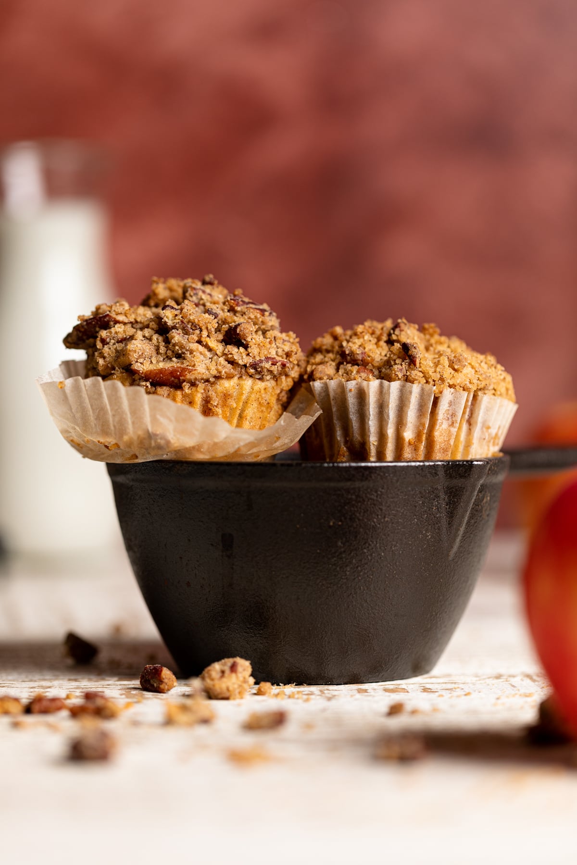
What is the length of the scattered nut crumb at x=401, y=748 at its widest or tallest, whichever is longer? 0.013 m
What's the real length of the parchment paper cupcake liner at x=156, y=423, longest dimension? 0.078 m
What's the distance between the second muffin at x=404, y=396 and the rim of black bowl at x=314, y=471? 0.041 m
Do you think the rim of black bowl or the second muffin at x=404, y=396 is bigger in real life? the rim of black bowl
